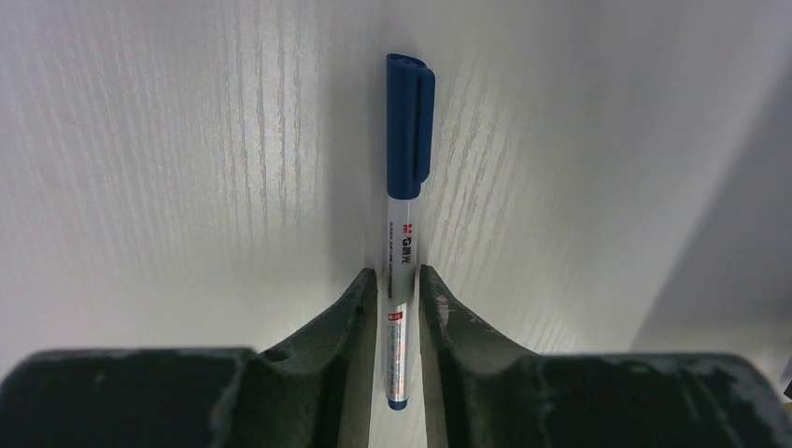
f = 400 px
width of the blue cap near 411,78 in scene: 1.3 cm
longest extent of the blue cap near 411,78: 4.2 cm
